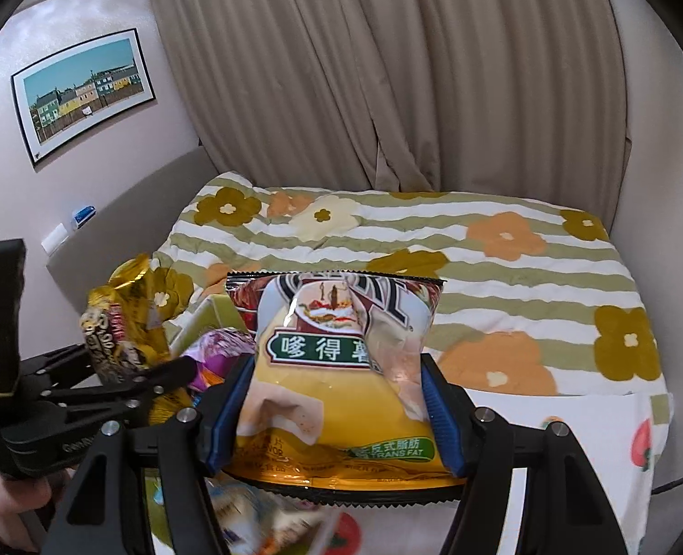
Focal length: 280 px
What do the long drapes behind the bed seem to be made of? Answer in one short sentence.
They seem to be made of fabric.
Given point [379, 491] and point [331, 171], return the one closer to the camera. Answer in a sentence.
In the comparison between point [379, 491] and point [331, 171], the closer to the camera is point [379, 491].
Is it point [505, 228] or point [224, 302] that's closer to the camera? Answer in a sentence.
For point [505, 228] versus point [224, 302], closer to the camera is point [224, 302].
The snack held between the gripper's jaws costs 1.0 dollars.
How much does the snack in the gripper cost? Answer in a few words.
1.0 dollars
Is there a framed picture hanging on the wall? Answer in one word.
Yes
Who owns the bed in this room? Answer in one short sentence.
The photo can't tell me who owns the bed.
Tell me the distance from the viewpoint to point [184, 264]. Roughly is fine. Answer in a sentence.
From where the picture was taken, point [184, 264] is about 101 cm away.
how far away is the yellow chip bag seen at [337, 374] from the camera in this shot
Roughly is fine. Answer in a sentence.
The yellow chip bag seen at [337, 374] appears at a camera distance of 9 cm.
